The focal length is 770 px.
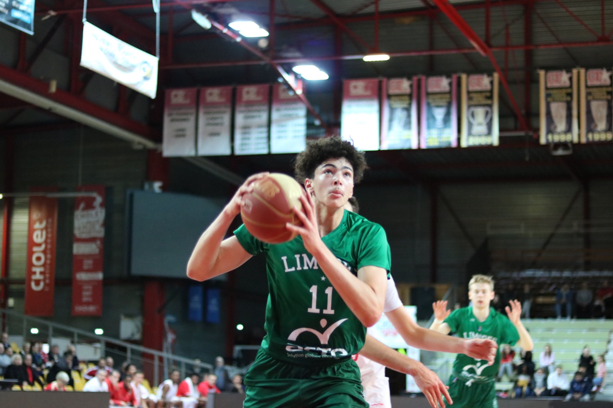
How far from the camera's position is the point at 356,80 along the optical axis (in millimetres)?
21000

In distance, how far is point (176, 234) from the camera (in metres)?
25.5

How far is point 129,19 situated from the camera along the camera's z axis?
23719 millimetres

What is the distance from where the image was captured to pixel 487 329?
9.30 meters

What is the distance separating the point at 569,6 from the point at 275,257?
64.6ft

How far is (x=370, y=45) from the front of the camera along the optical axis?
2431 cm

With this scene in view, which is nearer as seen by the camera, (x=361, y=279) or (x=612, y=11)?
(x=361, y=279)

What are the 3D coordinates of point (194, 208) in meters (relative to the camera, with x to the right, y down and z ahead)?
(-3.78, 0.14, 26.05)

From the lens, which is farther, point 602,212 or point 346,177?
point 602,212

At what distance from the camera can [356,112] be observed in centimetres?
2067

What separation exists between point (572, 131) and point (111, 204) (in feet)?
49.3

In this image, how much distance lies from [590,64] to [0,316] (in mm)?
20427

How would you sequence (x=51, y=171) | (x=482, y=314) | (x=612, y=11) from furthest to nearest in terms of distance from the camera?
(x=51, y=171)
(x=612, y=11)
(x=482, y=314)

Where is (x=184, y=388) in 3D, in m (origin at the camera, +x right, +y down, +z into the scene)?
(-3.12, 4.76, 19.73)

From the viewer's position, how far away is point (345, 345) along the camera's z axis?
3.92 meters

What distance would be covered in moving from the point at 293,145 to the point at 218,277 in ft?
26.7

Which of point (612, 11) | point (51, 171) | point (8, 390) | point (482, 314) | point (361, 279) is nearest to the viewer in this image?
point (361, 279)

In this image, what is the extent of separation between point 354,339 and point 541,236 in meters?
28.5

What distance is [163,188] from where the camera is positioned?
26078 millimetres

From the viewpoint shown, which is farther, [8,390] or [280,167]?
[280,167]

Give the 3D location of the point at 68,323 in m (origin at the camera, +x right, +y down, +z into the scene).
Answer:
(-8.08, 4.05, 26.08)

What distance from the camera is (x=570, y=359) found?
79.0 ft

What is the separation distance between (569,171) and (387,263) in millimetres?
26862
